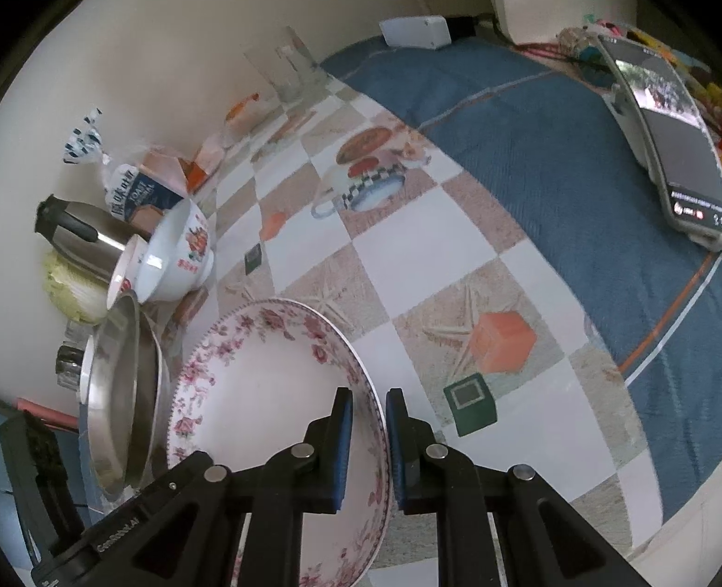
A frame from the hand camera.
Along the camera's viewing axis, the spot at pixel (354, 243) is 179 mm out.
The z-distance from the camera to the spot at pixel (393, 296) is 152 mm.
Looking at the spot at pixel (439, 202) and the spot at pixel (557, 293), what sits nearer the lens is the spot at pixel (557, 293).
Looking through the camera, the spot at pixel (241, 483) is about 65 mm away.
Comparing the spot at pixel (252, 493) and the spot at pixel (348, 332), the smaller distance from the camera belongs to the spot at pixel (252, 493).
In the real scene, the spot at pixel (439, 202) and the spot at pixel (241, 483) are separated by 168 mm, point to point.
